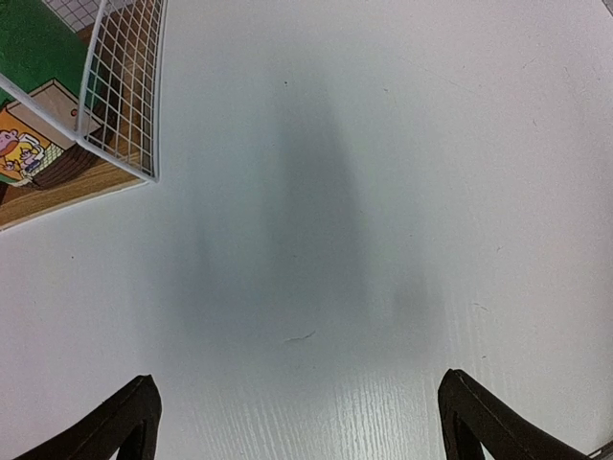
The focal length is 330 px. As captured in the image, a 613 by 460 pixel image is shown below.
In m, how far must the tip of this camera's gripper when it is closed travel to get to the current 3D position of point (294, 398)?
0.10

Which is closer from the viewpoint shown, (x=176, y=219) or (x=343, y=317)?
(x=343, y=317)

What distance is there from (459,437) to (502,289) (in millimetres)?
121

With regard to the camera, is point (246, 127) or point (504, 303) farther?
point (246, 127)

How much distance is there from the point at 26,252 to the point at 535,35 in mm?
470

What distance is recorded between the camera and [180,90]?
21.8 cm

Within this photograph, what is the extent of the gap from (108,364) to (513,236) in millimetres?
283

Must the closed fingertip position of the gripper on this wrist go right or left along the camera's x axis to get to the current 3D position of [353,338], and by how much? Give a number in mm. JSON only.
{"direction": "right", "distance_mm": 31}

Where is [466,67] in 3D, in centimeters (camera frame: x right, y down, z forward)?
(11.9, -11.6, 19.4)

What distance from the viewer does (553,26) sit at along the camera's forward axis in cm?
19.1

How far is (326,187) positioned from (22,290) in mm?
268

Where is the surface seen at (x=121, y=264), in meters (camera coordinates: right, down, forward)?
(-0.122, 0.023, 0.202)

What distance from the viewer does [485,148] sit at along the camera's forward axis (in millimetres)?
184

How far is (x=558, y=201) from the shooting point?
0.17m

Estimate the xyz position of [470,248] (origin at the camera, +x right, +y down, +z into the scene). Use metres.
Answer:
(0.101, 0.011, 0.177)

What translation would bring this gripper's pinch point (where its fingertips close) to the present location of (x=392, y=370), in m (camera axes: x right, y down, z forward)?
(0.054, 0.028, 0.079)

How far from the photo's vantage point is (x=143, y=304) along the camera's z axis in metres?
0.20

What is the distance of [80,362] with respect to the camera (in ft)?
0.64

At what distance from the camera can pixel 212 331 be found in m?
0.19

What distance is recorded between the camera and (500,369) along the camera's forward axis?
0.16 metres

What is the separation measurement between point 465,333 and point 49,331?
0.30 metres

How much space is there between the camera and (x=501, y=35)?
19.5cm

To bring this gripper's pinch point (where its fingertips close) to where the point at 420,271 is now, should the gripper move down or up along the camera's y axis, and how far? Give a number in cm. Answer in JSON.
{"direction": "up", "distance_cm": 2.9}

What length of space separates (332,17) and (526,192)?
0.19m
